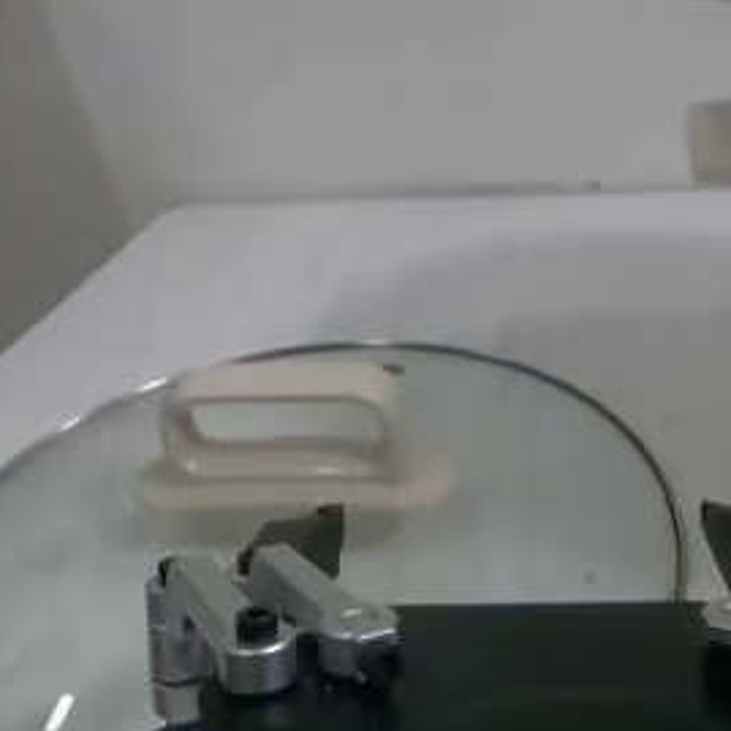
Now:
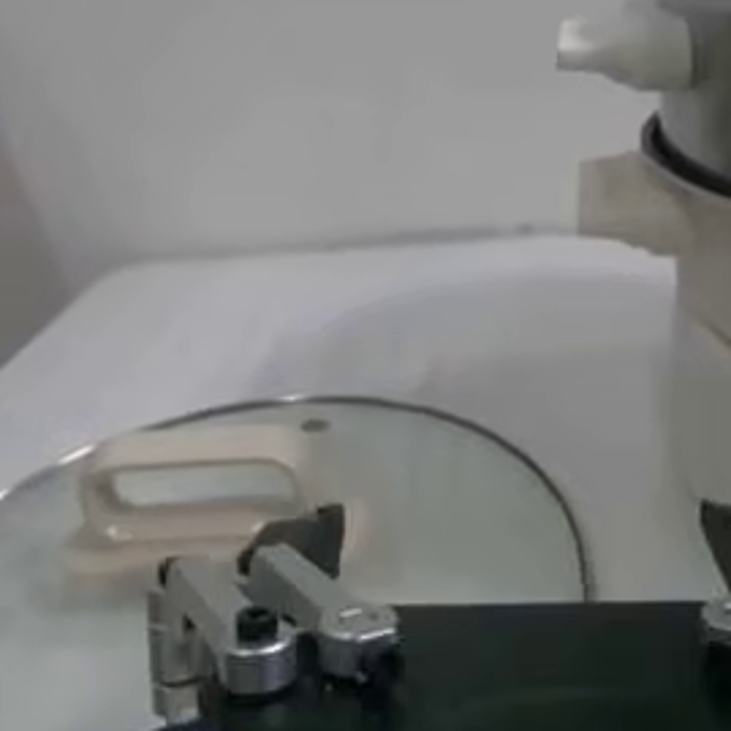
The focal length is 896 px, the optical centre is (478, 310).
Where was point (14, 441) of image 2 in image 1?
[79, 373]
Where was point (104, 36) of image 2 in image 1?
out of view
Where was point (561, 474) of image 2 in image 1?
[644, 433]
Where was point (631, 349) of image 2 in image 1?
[712, 310]
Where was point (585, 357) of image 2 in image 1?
[663, 316]
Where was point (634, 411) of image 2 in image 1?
[718, 373]
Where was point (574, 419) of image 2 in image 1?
[656, 379]
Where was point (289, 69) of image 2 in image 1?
[361, 8]
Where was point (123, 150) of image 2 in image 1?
[188, 87]
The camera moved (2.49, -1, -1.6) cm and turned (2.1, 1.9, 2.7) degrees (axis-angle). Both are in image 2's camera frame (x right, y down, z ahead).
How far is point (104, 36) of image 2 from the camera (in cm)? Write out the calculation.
Same point in image 1: out of view, so can't triangulate
Depth ≈ 64.4 cm
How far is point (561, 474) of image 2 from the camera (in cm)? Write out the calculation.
Same point in image 1: (644, 433)
Lens distortion: small
With the camera's turn undone = (644, 433) rotated by (-2.1, -1.9, -2.7) degrees = (621, 459)
Shift in x = 621 - 561 = 60 px
Pixels from centre = 621 - 478 = 143 px
Depth = (focal length × move right - pixels from centre × move ahead) / shift = (896 × 2.49 - 143 × (-1.6)) / 60 = (2231.04 - (-228.8)) / 60 = 2459.84 / 60 = 41.0 cm
